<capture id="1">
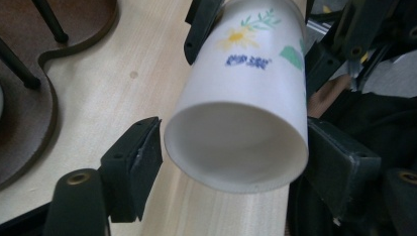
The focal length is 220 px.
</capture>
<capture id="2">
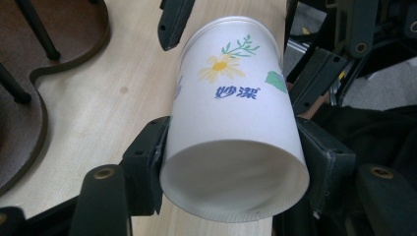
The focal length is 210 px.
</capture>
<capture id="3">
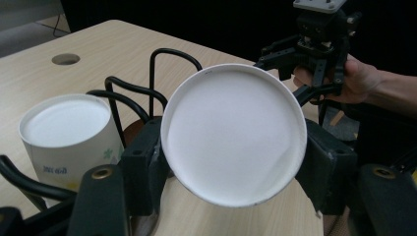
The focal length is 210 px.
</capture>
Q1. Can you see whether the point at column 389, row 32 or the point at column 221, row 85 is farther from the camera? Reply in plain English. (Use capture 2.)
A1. Between the point at column 389, row 32 and the point at column 221, row 85, the one lying at greater depth is the point at column 389, row 32.

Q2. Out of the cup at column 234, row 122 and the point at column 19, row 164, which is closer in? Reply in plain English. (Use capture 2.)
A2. The nearer to the camera, of the cup at column 234, row 122 and the point at column 19, row 164, is the cup at column 234, row 122.

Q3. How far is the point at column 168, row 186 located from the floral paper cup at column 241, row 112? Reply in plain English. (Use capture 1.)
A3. The direct distance between the point at column 168, row 186 and the floral paper cup at column 241, row 112 works out to 108 mm.

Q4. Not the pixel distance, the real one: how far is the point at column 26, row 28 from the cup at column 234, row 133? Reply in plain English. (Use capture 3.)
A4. The straight-line distance between the point at column 26, row 28 and the cup at column 234, row 133 is 2241 mm.

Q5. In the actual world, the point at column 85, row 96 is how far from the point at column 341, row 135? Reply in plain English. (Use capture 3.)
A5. The 3D distance between the point at column 85, row 96 and the point at column 341, row 135 comes to 1611 mm.

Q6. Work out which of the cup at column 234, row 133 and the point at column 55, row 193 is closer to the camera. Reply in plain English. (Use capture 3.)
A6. Of the two, the cup at column 234, row 133 and the point at column 55, row 193, the one nearest the camera is the cup at column 234, row 133.

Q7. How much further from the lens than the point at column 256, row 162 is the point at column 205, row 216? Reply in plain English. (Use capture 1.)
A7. The point at column 205, row 216 sits deeper in the scene than the point at column 256, row 162, by 71 mm.

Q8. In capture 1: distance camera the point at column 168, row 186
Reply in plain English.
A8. Relative to the camera, the point at column 168, row 186 sits at a depth of 156 mm.

